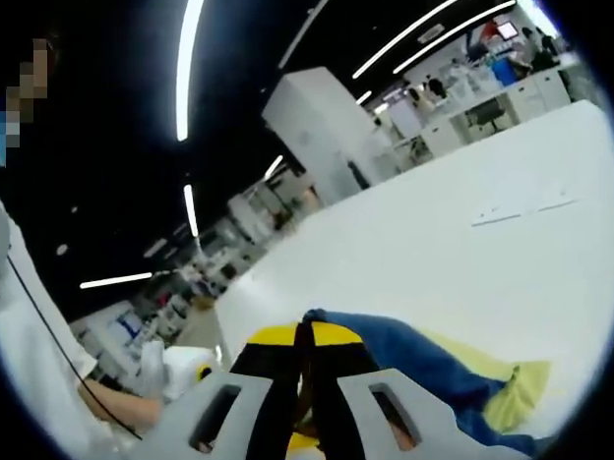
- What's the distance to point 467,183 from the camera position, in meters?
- 0.498 m
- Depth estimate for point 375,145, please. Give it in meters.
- 2.527 m
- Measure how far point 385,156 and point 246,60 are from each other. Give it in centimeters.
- 248.8 cm
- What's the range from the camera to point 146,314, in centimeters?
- 520.2 cm
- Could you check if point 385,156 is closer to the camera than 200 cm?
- no
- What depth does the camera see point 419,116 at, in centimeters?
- 193.7 cm
